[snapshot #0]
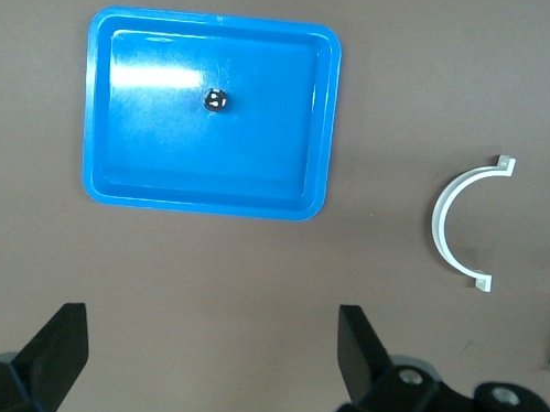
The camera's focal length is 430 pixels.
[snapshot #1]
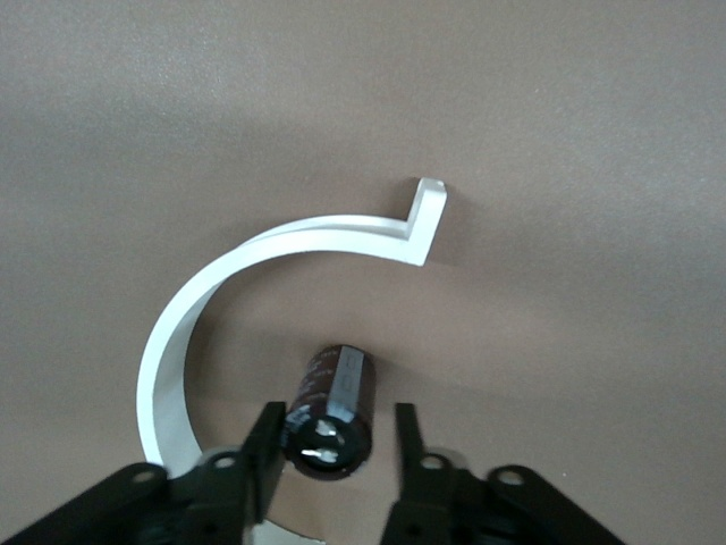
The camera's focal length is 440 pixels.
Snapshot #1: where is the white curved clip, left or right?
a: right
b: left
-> b
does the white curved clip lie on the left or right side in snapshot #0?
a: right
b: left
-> a
